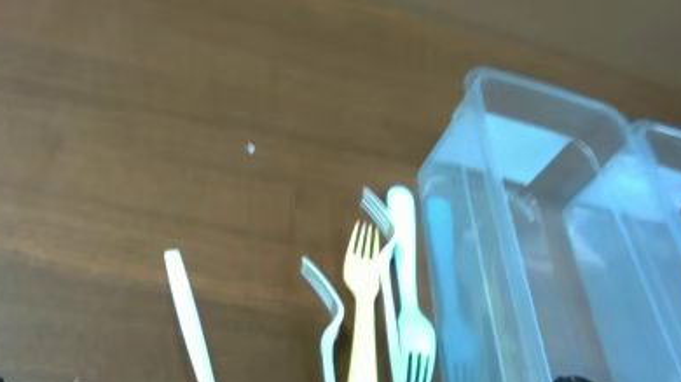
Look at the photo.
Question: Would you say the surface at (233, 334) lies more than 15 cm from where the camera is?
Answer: Yes

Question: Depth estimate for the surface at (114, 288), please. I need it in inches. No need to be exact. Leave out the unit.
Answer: 12

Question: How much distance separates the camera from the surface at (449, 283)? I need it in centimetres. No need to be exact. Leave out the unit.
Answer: 39

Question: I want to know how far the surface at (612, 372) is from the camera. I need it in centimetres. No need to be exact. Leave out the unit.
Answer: 41

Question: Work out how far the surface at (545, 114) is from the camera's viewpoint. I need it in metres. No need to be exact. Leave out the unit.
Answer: 0.44

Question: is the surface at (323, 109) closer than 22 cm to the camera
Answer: No

